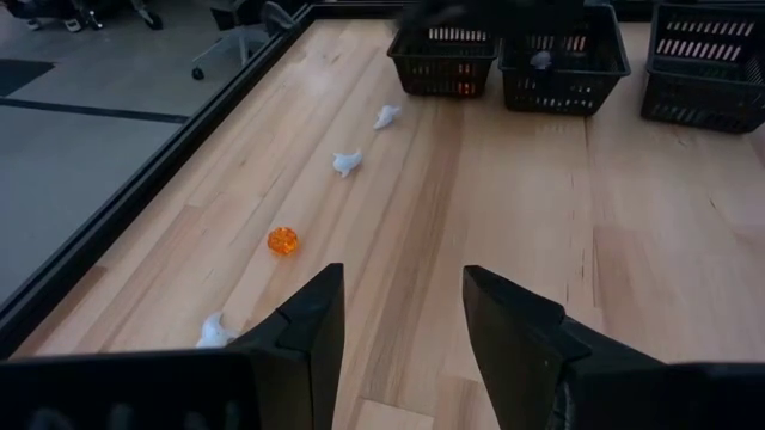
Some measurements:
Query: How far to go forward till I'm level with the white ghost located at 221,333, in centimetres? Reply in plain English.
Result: Looking down the gripper's axis, the fingertips are behind the white ghost located at 221,333 by 12.0 cm.
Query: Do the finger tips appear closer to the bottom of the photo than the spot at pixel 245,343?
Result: No.
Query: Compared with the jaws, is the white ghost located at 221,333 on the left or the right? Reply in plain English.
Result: The lateral correction needed for the white ghost located at 221,333 is to the left.
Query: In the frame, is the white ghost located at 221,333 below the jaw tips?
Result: Yes.
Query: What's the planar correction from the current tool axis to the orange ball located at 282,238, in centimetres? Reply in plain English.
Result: The sideways and vertical offset from the gripper's axis to the orange ball located at 282,238 is 9.1 cm to the left and 6.3 cm down.
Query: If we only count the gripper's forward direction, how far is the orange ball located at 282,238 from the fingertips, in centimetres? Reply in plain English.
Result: For the fingertips to be even with the orange ball located at 282,238, the arm must advance 18.4 cm.
